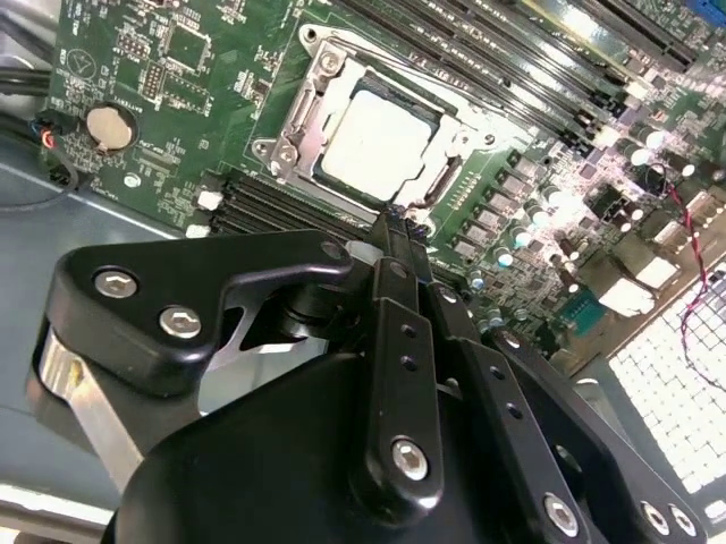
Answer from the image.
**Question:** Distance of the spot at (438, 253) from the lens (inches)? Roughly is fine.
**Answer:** 10 in.

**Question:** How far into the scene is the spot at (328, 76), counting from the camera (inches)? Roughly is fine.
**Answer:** The spot at (328, 76) sits about 8 in away.

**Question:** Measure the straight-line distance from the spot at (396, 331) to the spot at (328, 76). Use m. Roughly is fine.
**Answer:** It's about 0.14 m.

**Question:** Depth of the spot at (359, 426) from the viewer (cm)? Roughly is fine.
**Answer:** Close to 7 cm.

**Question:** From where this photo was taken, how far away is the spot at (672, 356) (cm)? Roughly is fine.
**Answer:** Somewhere near 21 cm.

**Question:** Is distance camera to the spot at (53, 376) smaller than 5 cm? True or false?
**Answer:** False.

